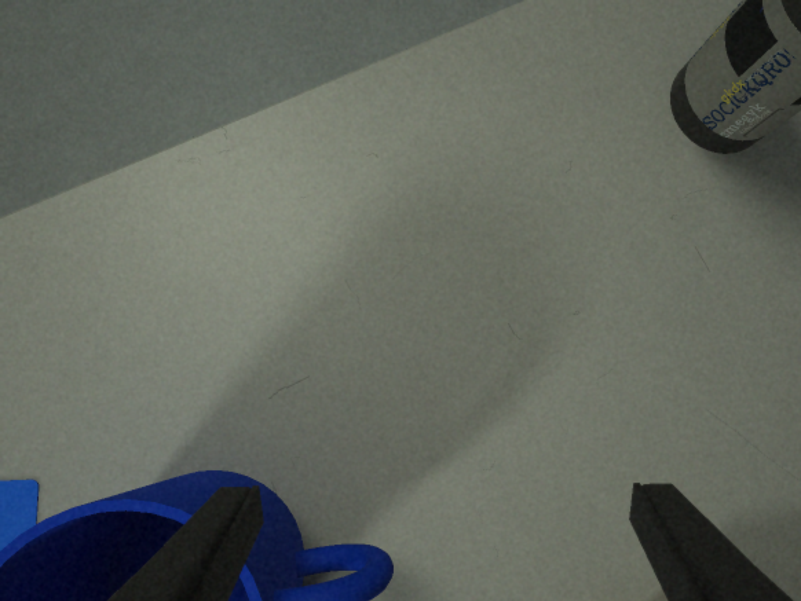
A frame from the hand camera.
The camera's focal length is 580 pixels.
* **lateral move to align with the bottle:** 13.8 cm to the right
* **lateral move to align with the mug at 117,543:** 13.5 cm to the left
* **lateral move to align with the spot at pixel 695,79:** 12.4 cm to the right
